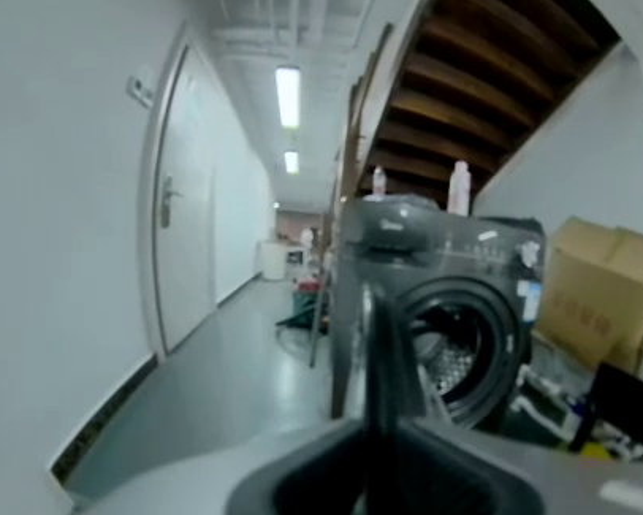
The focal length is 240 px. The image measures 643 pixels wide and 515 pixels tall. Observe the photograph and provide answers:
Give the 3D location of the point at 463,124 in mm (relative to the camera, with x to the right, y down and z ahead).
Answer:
(1005, -1066, 1547)

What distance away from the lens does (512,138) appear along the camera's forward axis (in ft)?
5.242

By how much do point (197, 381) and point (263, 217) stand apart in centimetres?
356.3

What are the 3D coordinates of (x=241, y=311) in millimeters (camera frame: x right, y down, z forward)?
(-827, 525, 2412)

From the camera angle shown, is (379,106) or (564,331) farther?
(379,106)

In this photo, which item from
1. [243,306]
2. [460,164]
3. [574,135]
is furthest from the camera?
[243,306]

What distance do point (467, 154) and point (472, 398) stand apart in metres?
2.011

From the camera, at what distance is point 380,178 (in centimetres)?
154.7

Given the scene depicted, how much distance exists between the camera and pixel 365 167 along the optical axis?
6.494 feet

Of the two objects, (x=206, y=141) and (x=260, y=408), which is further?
(x=206, y=141)

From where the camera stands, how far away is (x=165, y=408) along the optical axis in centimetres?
92.9

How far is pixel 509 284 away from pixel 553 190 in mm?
1601

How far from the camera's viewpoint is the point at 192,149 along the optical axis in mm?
1696

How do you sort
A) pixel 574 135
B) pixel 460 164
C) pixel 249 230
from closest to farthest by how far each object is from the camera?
pixel 460 164, pixel 574 135, pixel 249 230

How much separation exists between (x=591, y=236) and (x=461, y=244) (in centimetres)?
86.8

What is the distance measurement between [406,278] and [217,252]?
2.279 m

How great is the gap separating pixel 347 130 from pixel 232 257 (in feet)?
6.041

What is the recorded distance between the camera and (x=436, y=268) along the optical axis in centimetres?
48.3

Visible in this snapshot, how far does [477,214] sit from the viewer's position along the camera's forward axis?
2248 mm

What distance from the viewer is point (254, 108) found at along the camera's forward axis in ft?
9.966

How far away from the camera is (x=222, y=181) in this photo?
7.904 ft

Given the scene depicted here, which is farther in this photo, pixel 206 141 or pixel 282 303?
pixel 282 303

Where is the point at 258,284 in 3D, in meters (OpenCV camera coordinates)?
(-0.971, 0.397, 3.731)
